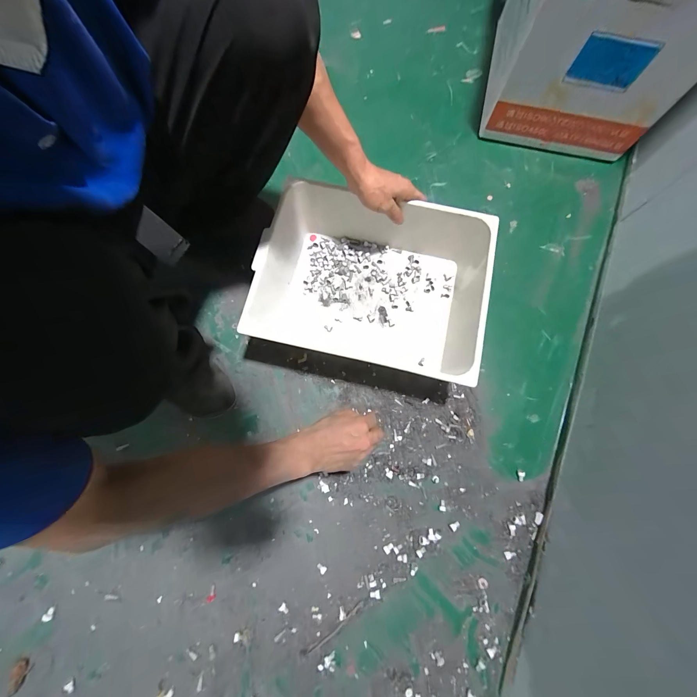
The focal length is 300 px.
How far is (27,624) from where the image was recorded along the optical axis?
46.2 cm

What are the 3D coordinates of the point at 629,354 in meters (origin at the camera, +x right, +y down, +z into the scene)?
(0.447, 0.010, 0.477)

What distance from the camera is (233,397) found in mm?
528

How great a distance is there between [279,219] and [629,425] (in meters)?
0.688

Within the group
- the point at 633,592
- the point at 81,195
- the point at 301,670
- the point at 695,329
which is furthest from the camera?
the point at 633,592

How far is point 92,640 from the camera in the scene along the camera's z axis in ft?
1.510

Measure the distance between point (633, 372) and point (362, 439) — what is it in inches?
17.65

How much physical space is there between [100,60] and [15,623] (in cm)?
74.9

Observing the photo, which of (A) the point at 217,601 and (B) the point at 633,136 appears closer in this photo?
(A) the point at 217,601

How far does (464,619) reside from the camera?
0.467m

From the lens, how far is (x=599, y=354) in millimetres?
534

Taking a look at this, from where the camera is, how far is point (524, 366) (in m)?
0.544

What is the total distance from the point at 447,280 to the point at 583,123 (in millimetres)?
396

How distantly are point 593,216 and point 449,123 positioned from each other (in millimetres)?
366

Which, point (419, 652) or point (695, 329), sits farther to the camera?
point (419, 652)

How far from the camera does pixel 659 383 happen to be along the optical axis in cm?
44.4

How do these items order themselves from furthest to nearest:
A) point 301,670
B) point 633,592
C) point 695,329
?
point 633,592 → point 301,670 → point 695,329

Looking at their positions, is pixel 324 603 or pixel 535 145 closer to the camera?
pixel 324 603

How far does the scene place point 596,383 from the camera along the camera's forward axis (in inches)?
21.91

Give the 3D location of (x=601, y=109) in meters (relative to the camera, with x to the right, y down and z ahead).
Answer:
(0.459, -0.432, 0.545)

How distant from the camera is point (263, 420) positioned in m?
0.534

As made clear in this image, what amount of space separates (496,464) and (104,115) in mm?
645

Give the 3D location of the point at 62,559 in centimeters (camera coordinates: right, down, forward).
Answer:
(-45.6, 33.7, 48.0)
